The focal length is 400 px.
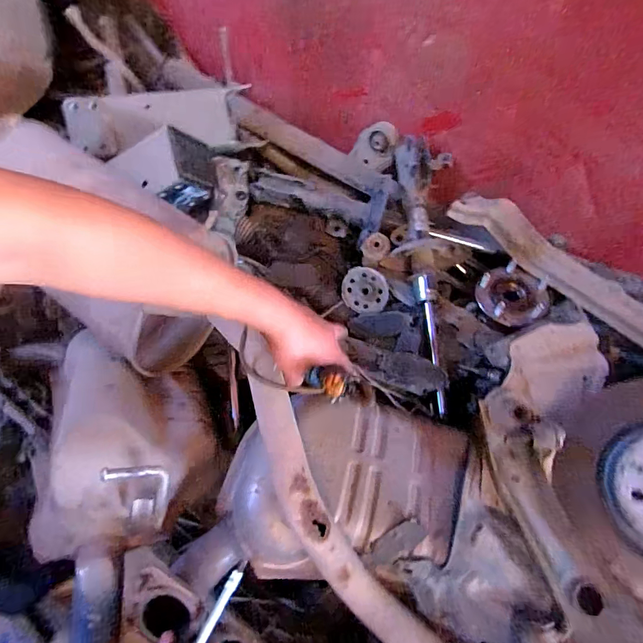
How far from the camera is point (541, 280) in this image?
782 millimetres

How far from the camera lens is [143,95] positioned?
85.0 cm

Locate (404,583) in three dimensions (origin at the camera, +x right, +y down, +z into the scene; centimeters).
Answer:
(10.9, 34.4, 53.1)

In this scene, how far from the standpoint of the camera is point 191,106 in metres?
0.864

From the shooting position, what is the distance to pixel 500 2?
0.628 m

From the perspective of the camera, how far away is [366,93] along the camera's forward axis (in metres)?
0.878

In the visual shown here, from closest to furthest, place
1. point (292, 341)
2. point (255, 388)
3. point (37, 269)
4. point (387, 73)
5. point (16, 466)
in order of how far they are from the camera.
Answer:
point (37, 269)
point (292, 341)
point (255, 388)
point (387, 73)
point (16, 466)

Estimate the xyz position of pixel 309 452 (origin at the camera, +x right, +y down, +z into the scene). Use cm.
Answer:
(-1.6, 17.5, 54.1)

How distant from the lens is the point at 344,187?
98.4 centimetres

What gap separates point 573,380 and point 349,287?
17.17 inches

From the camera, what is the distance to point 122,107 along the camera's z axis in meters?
0.867

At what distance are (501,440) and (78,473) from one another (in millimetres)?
564

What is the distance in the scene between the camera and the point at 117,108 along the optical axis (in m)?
0.865

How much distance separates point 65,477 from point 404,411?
1.534ft

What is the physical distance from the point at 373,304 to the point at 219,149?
51.0 centimetres

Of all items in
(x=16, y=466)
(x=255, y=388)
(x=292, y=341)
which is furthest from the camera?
(x=16, y=466)

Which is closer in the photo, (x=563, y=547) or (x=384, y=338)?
(x=563, y=547)

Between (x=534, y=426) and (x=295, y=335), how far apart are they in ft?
1.239

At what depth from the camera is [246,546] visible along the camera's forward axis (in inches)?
19.77

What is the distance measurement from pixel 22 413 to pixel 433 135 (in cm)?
95.8

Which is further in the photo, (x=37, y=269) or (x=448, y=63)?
(x=448, y=63)

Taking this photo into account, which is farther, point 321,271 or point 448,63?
point 321,271

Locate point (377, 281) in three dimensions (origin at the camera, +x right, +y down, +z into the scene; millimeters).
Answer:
(119, -85, 867)
